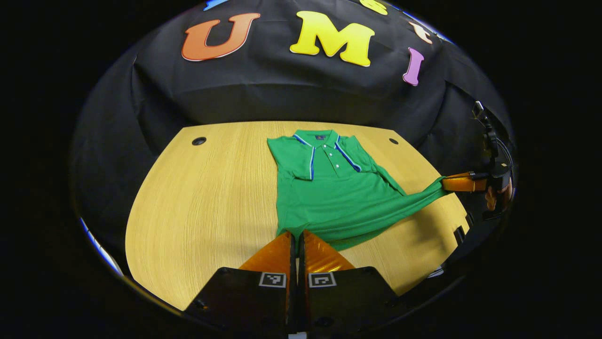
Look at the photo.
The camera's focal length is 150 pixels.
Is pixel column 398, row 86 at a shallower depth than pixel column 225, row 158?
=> no
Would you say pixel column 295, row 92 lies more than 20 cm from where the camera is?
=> yes
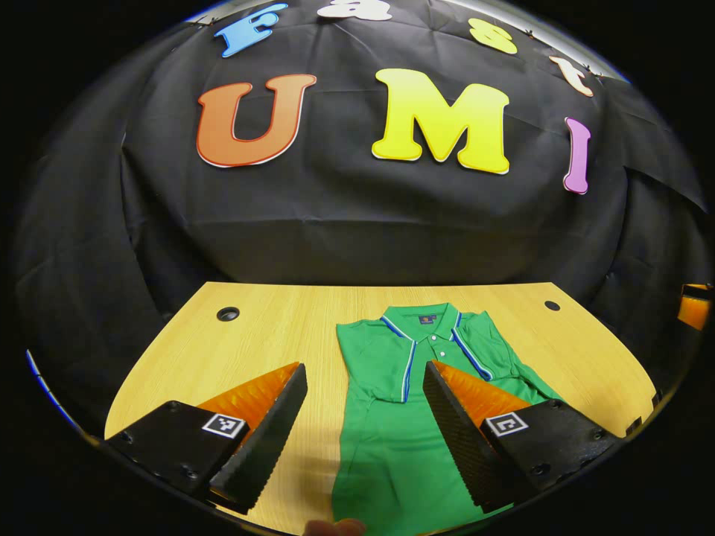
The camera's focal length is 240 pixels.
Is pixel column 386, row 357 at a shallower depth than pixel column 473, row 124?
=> yes
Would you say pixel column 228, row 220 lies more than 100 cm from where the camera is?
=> no
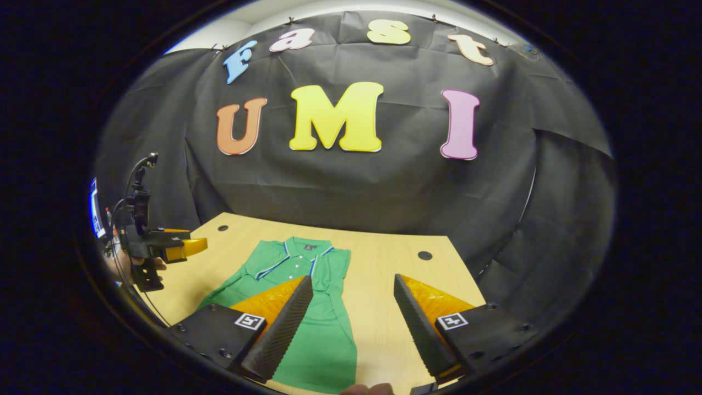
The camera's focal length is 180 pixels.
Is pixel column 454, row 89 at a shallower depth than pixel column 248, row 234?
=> yes
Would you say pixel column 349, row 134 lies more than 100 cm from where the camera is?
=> no
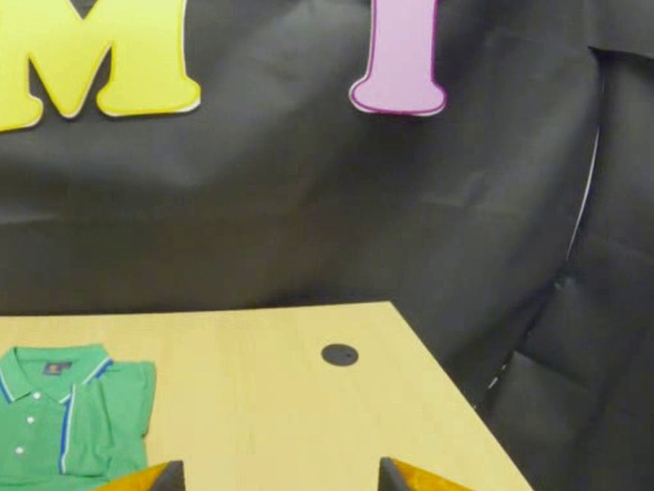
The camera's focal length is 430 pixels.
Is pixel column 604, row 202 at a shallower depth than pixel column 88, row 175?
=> no
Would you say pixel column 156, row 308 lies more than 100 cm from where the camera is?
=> no
